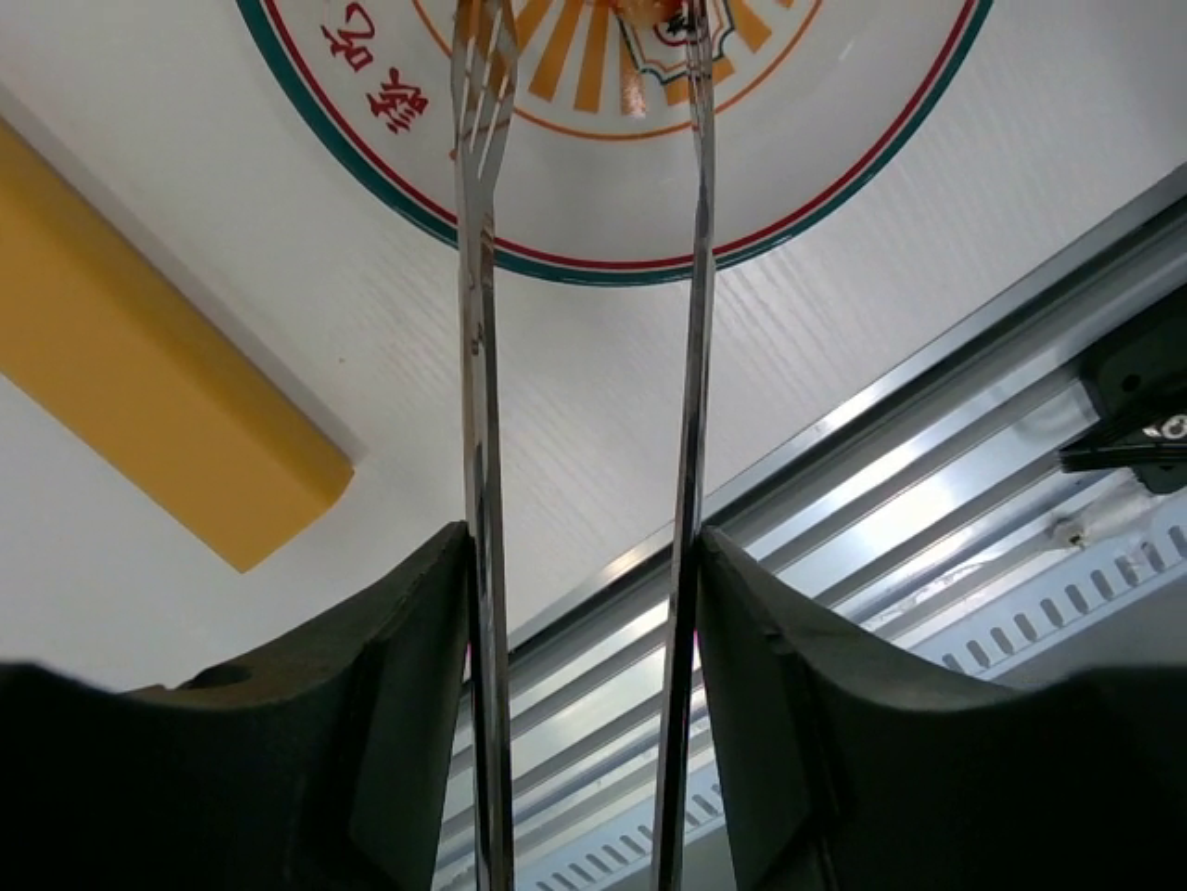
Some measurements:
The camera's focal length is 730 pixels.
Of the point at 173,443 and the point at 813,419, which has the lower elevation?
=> the point at 813,419
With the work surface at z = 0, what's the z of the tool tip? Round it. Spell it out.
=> eleven centimetres
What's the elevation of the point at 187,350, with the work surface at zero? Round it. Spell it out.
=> two centimetres
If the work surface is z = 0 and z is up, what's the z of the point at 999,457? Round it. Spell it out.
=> zero centimetres
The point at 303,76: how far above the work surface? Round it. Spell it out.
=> two centimetres
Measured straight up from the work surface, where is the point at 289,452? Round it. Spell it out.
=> two centimetres
